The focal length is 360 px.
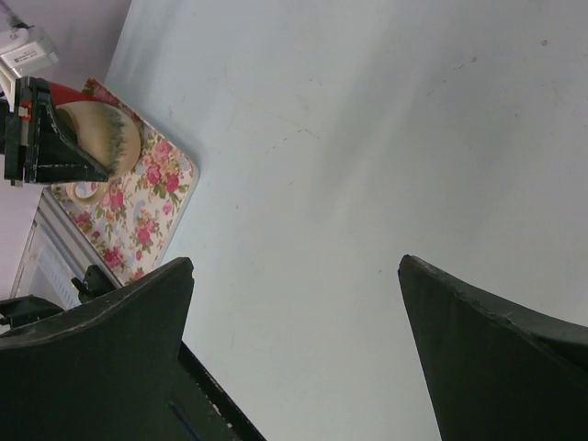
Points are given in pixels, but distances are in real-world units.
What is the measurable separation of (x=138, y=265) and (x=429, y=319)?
47.0 centimetres

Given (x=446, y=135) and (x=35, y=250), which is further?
(x=35, y=250)

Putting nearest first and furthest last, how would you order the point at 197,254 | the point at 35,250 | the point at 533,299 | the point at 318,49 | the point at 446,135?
1. the point at 533,299
2. the point at 446,135
3. the point at 318,49
4. the point at 197,254
5. the point at 35,250

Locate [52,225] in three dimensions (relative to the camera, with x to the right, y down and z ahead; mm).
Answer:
(-436, 5, 632)

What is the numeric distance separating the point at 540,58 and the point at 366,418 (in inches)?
13.11

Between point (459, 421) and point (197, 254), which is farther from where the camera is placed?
point (197, 254)

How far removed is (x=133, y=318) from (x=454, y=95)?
293 mm

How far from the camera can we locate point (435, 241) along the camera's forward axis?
0.301m

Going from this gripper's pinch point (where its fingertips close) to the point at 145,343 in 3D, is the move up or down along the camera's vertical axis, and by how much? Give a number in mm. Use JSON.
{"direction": "down", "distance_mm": 18}

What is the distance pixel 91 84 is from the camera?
0.550 meters

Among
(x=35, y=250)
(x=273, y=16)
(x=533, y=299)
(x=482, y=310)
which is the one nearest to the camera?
(x=482, y=310)

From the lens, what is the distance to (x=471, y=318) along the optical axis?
0.289 feet

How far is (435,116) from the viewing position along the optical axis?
301mm

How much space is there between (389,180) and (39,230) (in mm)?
657

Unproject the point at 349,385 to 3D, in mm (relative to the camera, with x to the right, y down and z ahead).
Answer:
(49, 155, 341)

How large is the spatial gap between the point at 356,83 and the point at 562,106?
16.5 cm

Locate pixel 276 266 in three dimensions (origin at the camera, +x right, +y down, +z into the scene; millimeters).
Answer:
(-24, 47, 385)

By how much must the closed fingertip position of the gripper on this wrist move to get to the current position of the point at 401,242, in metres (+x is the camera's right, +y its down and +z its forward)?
(0.092, 0.000, 0.166)

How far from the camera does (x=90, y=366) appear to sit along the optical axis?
0.077 m

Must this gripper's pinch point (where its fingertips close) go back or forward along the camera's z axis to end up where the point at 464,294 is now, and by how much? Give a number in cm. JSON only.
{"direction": "back", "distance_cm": 5.1}

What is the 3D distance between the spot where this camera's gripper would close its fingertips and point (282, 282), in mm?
236

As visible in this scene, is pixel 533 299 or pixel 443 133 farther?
pixel 443 133

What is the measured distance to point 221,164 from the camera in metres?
0.424

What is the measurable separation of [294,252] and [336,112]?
14.5cm

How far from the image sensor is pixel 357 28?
0.337 meters

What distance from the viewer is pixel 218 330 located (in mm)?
429

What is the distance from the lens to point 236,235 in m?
0.413
